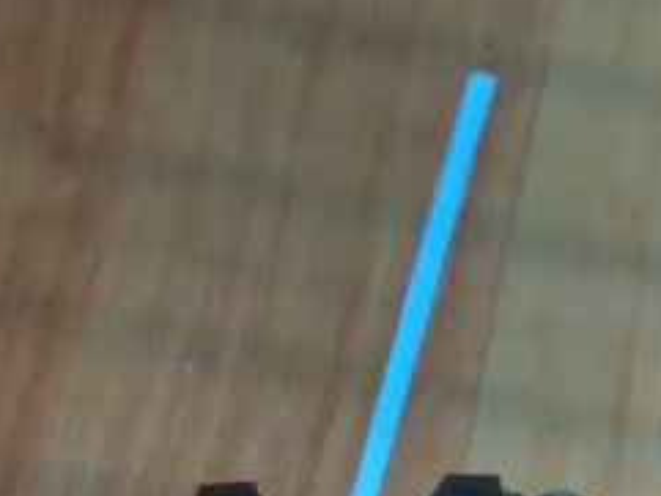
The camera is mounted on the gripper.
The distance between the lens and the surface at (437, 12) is 291 mm.
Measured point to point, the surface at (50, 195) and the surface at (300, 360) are 72 mm apart.
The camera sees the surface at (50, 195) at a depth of 300 mm.
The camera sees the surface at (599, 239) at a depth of 293 mm.
